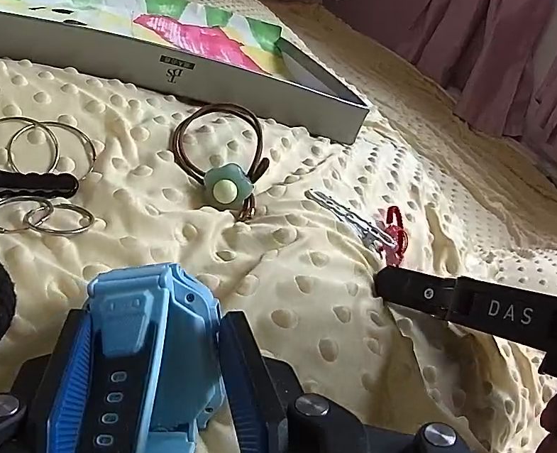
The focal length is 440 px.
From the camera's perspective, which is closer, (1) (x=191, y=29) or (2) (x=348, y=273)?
(2) (x=348, y=273)

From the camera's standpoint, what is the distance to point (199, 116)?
25.8cm

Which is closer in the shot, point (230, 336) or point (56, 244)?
point (230, 336)

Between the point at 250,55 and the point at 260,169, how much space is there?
29.4 cm

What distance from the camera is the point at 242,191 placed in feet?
0.697

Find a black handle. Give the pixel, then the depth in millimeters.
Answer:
(20, 179), 163 millimeters

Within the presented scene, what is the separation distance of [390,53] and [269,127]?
1.067 m

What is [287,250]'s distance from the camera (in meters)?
0.181

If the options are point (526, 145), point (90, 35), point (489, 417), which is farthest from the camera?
point (526, 145)

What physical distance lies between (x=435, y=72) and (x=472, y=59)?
11.8 cm

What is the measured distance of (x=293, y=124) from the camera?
0.324 meters

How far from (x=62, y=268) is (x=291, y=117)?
0.223 m

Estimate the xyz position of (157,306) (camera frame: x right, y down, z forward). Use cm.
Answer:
(-2.9, 1.9, 10.1)

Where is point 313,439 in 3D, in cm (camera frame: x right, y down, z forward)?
(0.8, 3.8, 7.3)

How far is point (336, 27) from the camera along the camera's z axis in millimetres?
1359

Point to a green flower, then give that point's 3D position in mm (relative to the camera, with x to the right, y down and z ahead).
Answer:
(224, 172), at (-26, -26, 209)

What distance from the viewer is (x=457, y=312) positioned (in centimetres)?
14.8

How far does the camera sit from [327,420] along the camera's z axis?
0.076 m

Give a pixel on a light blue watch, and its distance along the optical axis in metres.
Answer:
(142, 378), 0.091 metres

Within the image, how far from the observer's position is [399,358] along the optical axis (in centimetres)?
18.0
